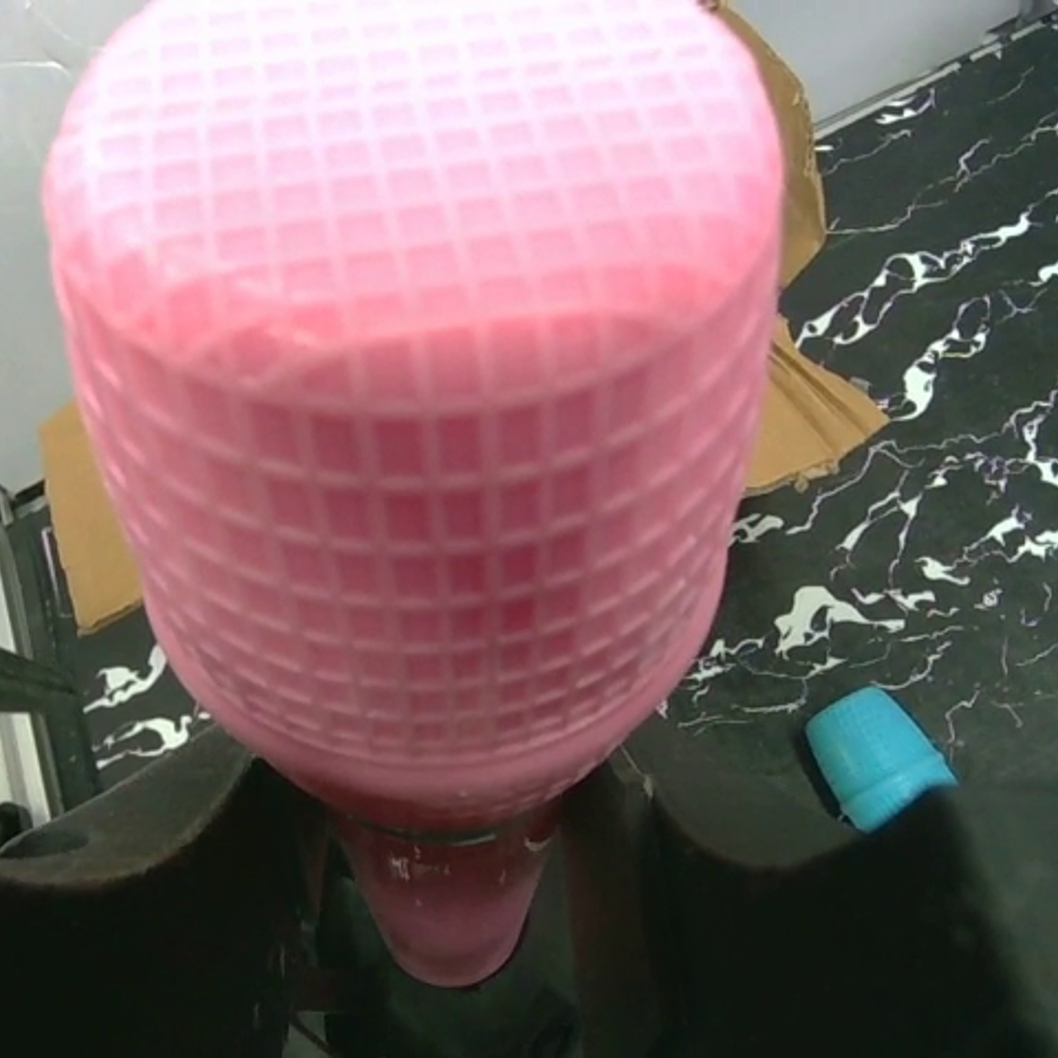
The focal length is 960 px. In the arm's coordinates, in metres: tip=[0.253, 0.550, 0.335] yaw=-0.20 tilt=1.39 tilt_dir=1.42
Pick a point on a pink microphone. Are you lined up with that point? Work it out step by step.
Pink microphone: pixel (411, 208)
Where the gripper would land if lowered straight down: (592, 917)
Gap right in the picture ≈ 0.026 m (measured in the arm's xy plane; from this camera angle, the point appears left of the landing spot)
Gap up in the picture ≈ -0.014 m (measured in the arm's xy plane; from this camera angle, the point appears above the landing spot)
Picture right, in the arm's axes = (cos(yaw), sin(yaw)) = (cos(-0.20), sin(-0.20)) = (0.980, -0.199)
Picture up, in the arm's axes = (-sin(yaw), cos(yaw)) = (0.199, 0.980)
Move = gap right × picture right + gap up × picture up = 0.026 × (0.980, -0.199) + (-0.014) × (0.199, 0.980) = (0.023, -0.019) m
Target = tip + move = (0.253, 0.550) + (0.023, -0.019) = (0.276, 0.531) m
Length of the move = √(0.023² + (-0.019)²) = 0.030 m
Lined up (within 0.02 m)? 0.030 ≥ 0.02, so no
